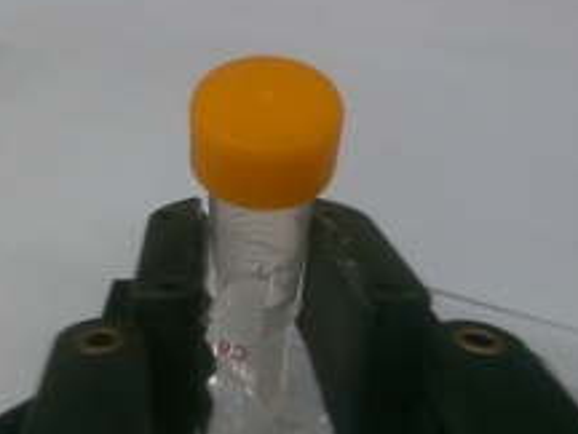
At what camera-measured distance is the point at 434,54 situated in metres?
0.286

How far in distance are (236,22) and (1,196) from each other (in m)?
0.149

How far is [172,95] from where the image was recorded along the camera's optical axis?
260 mm

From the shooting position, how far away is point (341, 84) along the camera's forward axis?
26.9 cm

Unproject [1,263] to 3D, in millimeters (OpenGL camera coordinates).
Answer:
(-104, -17, -198)

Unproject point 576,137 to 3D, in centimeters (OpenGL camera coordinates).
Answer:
(11.4, 3.2, -25.6)

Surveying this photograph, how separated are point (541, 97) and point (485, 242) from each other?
0.088m

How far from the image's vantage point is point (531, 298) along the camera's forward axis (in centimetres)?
20.6

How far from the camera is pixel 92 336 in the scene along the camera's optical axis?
0.223 feet

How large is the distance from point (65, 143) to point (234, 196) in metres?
0.194

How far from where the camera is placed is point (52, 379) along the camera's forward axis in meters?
0.060

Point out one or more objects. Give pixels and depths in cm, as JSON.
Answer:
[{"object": "orange-capped tube", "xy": [263, 221], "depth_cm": 7.5}]

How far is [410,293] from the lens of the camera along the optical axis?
7.6cm

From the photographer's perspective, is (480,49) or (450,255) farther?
(480,49)

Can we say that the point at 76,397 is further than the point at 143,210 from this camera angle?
No

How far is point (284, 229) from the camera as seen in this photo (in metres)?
0.079

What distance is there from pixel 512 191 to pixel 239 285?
0.573 ft

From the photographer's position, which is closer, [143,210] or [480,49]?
[143,210]
